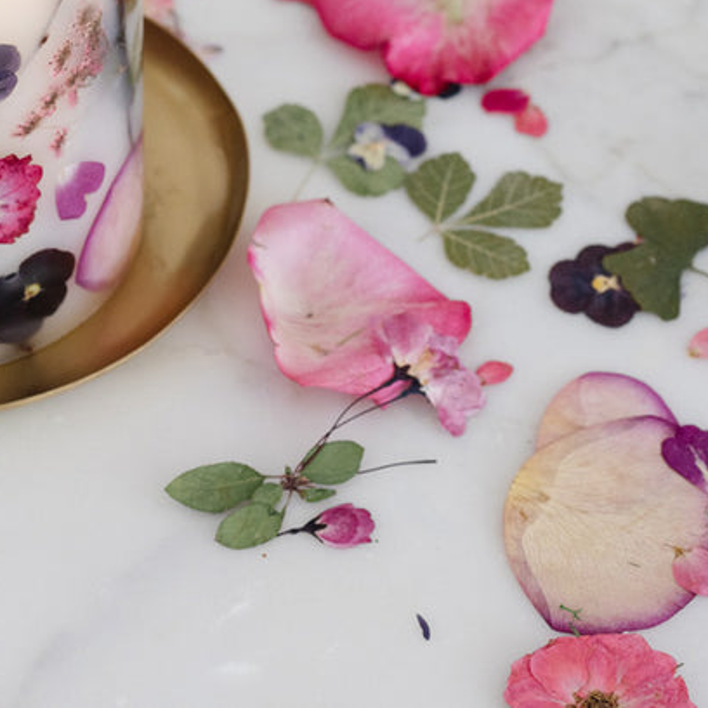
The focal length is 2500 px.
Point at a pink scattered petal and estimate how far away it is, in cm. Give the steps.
Position in the image: (441, 21)
Opposite edges: (325, 26), (550, 11)
Span in pixels = sqrt((550 - 325)^2 + (26 - 11)^2) = 225 px
Real span ≈ 4.9 cm
Depth = focal length * real span / span in pixels = 2500 * 4.9 / 225 = 54.4 cm
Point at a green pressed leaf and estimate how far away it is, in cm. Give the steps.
Position in the image: (667, 250)
Opposite edges: (632, 297), (698, 202)
Span in pixels = sqrt((698 - 632)^2 + (297 - 202)^2) = 116 px
Real span ≈ 2.4 cm
Depth = focal length * real span / span in pixels = 2500 * 2.4 / 116 = 51.7 cm
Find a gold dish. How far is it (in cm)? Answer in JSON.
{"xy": [101, 342], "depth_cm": 47.8}
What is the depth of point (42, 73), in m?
0.437
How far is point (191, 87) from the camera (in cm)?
52.3
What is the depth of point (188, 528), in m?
0.465
